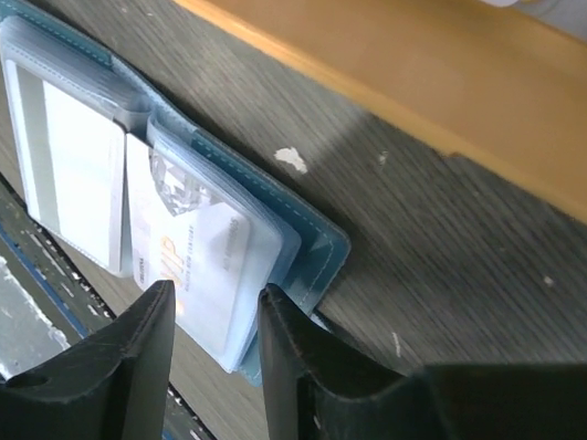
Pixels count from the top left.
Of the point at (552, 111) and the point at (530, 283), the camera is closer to the point at (552, 111).
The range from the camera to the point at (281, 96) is 4.9 inches.
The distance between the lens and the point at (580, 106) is 2.8 inches.
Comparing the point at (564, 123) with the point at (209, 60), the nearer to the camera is the point at (564, 123).
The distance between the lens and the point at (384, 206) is 4.9 inches.
